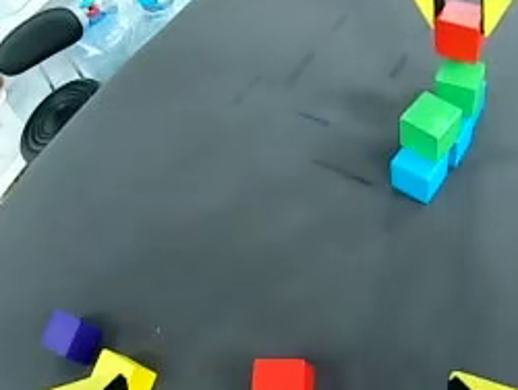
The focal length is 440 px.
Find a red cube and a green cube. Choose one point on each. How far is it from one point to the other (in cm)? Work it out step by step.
Red cube: pixel (280, 380), depth ≈ 23.3 cm
Green cube: pixel (427, 125), depth ≈ 25.7 cm
Gap across the image ≈ 17.4 cm
Depth gap = 25.7 − 23.3 = 2.4 cm
Straight-line distance = √(gap across the image² + depth gap²) = √(17.4² + 2.4²) = 17.6 cm
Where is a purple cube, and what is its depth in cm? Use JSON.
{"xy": [69, 335], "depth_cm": 27.8}
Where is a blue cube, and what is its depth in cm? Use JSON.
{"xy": [419, 177], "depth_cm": 27.7}
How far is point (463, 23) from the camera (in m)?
0.241
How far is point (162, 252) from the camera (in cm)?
32.9
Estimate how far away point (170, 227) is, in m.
0.338
